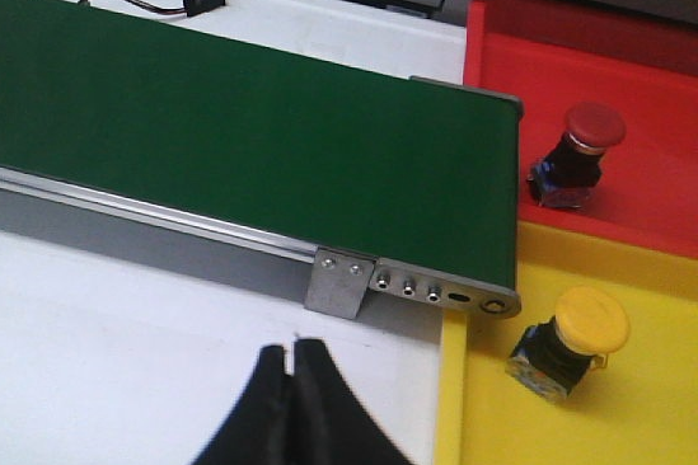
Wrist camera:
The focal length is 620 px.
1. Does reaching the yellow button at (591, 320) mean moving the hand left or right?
Right
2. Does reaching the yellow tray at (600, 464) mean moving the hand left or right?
Right
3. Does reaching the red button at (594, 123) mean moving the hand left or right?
Right
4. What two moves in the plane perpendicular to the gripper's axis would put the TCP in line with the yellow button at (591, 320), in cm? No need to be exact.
Right: 15 cm, then down: 9 cm
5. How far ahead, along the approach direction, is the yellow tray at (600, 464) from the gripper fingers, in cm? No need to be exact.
19 cm
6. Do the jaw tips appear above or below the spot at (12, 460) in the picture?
Above
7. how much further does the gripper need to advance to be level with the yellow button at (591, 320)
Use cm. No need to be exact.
18 cm
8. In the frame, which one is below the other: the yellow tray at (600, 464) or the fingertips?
The yellow tray at (600, 464)
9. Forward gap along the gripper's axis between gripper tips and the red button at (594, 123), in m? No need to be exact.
0.30 m
